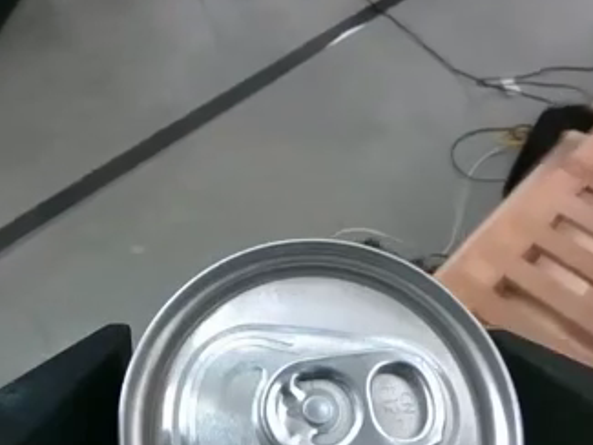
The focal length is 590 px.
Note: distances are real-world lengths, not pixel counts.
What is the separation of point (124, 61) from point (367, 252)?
205.8cm

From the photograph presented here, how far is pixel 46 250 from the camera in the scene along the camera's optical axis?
147.5 centimetres

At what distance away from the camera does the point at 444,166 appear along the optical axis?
1748 mm

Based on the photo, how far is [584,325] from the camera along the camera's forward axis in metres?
0.27

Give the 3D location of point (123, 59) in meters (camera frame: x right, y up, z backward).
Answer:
(-0.591, 0.554, -1.993)

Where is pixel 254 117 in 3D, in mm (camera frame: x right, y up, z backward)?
(-133, 321, -1834)

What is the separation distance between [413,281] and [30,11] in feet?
7.98

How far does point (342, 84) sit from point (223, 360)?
192.7 cm

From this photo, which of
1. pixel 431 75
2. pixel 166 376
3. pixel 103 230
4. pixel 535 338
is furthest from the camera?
pixel 431 75

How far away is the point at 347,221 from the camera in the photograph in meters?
1.60

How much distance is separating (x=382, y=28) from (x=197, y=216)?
105.8 cm

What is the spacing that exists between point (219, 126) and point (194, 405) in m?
1.76

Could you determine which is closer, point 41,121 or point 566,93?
point 41,121

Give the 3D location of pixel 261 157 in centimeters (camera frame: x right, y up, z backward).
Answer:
(-10.4, 18.7, -172.6)

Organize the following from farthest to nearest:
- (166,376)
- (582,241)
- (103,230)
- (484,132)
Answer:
1. (484,132)
2. (103,230)
3. (582,241)
4. (166,376)

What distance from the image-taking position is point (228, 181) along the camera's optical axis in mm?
1660

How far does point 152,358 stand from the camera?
0.284ft

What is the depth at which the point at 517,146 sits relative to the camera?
5.955 ft

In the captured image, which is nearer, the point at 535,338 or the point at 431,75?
the point at 535,338

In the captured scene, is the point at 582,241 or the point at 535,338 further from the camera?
the point at 582,241

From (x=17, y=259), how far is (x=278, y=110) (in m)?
0.89

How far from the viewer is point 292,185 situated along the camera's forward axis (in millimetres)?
1666

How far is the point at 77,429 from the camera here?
3.05 inches
